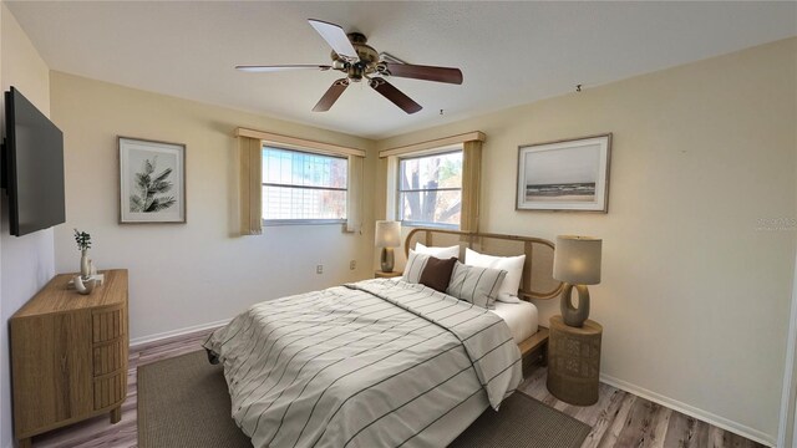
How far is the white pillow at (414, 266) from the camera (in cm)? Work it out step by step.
Endpoints: (420, 252), (410, 283)
Real size ~ 32.5 cm
Apparent size = sqrt((420 - 410)**2 + (283 - 252)**2) = 33 px
Focal length ~ 310 px
Depth = focal length * real size / apparent size = 310 * 32.5 / 33 = 305.3 cm
